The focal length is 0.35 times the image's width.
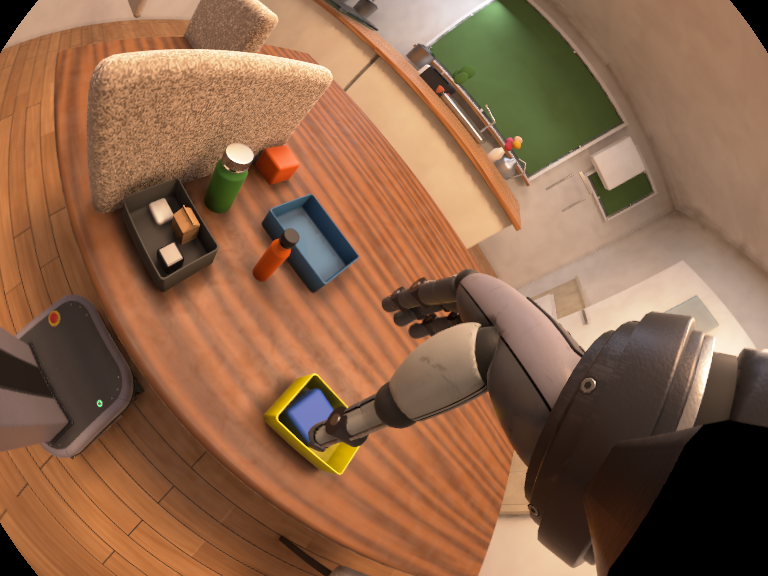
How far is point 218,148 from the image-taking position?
15.22 inches

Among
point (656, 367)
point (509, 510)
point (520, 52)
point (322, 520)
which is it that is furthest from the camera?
point (520, 52)

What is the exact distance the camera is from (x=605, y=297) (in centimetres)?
218.1

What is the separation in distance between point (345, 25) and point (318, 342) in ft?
8.075

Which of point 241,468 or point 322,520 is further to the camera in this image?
point 322,520

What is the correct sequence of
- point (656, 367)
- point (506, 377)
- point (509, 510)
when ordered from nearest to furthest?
point (656, 367)
point (506, 377)
point (509, 510)

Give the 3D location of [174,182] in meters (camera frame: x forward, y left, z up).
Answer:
(0.338, 0.354, 0.178)

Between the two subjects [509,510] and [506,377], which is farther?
[509,510]

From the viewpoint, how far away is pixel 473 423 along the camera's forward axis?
0.725m

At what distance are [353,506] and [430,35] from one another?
433.3cm

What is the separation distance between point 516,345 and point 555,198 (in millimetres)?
3780

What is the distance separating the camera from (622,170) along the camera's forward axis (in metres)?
2.055

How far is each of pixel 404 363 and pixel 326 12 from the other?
9.501 feet

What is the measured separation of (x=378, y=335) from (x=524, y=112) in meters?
3.396

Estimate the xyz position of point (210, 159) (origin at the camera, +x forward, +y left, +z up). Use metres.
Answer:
(0.396, 0.325, 0.241)

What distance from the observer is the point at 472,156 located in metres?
1.693

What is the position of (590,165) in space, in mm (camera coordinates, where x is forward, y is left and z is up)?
(2470, -2594, 1539)

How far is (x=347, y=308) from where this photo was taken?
1.871 feet

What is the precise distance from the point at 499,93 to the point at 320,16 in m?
2.218

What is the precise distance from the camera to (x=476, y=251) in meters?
3.568

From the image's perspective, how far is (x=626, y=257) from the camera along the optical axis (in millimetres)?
2320

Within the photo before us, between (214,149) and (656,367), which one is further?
(214,149)

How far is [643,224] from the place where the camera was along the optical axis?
94.08 inches
